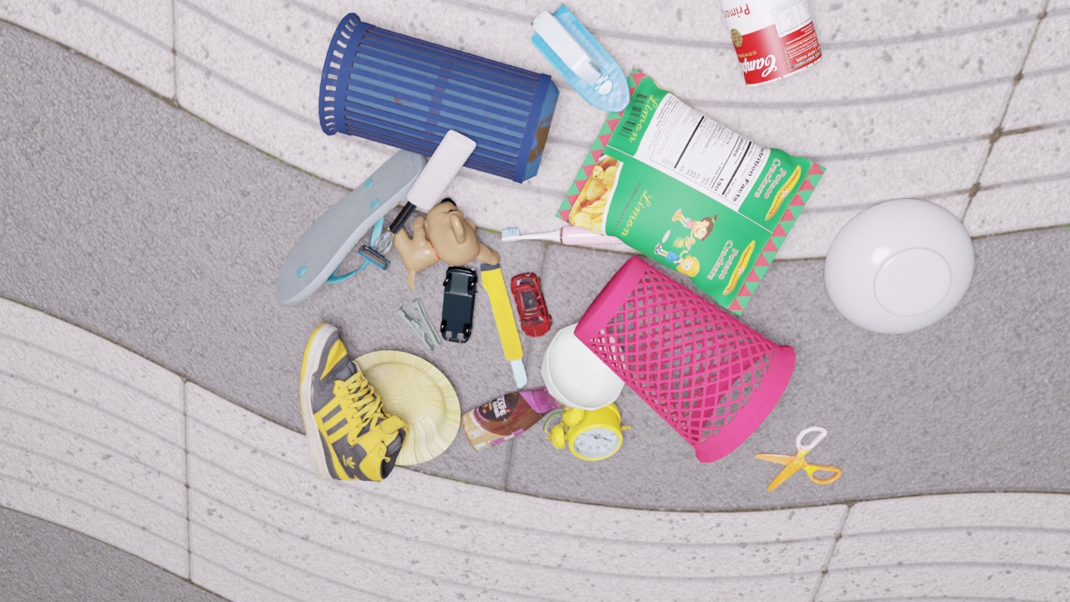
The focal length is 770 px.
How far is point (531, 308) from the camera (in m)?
1.009
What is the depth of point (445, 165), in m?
0.866
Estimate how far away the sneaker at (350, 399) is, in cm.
103.8
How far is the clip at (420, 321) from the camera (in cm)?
106.2
